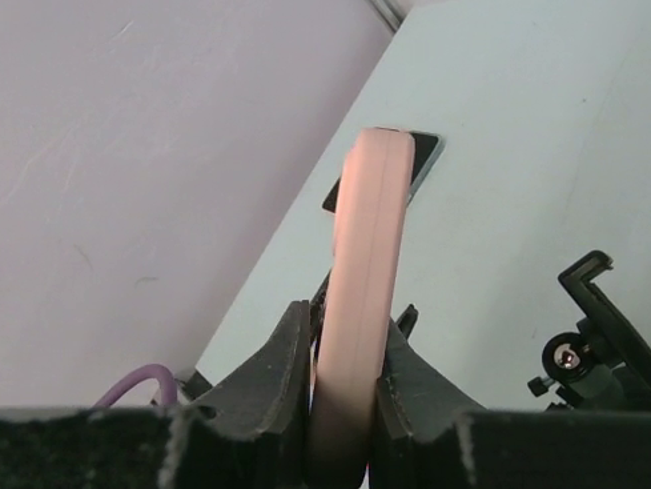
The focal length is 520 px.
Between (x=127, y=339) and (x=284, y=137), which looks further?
(x=284, y=137)

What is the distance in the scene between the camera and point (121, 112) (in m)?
0.72

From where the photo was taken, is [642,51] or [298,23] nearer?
[642,51]

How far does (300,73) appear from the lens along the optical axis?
0.86 metres

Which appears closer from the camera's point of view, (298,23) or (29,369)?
(29,369)

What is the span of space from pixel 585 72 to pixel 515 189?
6.19 inches

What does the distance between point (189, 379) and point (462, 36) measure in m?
0.68

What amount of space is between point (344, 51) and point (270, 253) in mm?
375

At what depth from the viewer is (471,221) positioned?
0.57 meters

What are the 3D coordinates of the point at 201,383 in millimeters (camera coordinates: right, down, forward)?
(-184, 206, 776)

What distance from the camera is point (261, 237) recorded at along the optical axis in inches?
34.74

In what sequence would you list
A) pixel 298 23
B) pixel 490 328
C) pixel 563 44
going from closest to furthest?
pixel 490 328
pixel 563 44
pixel 298 23

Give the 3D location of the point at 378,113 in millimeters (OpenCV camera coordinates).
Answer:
(82, -200, 804)

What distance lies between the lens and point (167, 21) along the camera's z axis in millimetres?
730

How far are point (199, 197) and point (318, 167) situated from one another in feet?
0.63

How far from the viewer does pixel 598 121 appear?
0.53m

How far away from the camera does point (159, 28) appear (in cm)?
72.6

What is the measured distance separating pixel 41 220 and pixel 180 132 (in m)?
0.22

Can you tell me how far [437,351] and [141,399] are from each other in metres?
0.51

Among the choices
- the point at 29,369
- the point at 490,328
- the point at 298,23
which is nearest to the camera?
the point at 490,328

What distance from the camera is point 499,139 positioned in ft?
1.99

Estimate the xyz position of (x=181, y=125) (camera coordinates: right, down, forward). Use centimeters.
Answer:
(-20.9, -17.2, 77.0)

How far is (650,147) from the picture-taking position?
47.2cm
